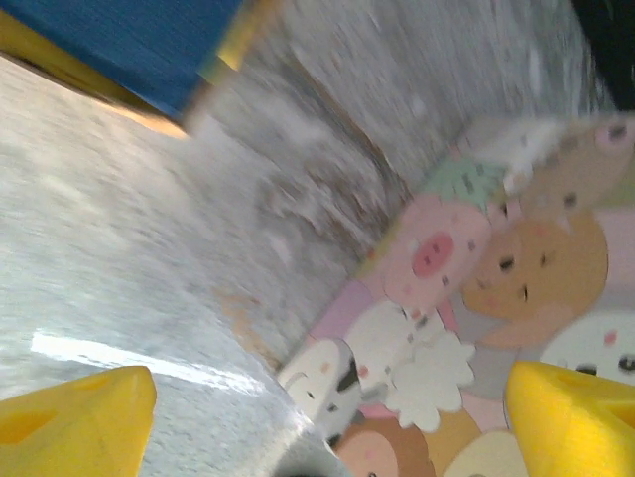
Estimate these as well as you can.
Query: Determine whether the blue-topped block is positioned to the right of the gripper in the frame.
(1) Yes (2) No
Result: 2
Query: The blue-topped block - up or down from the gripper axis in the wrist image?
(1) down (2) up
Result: 2
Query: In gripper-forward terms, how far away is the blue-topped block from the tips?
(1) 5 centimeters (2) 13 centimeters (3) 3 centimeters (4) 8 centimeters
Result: 1
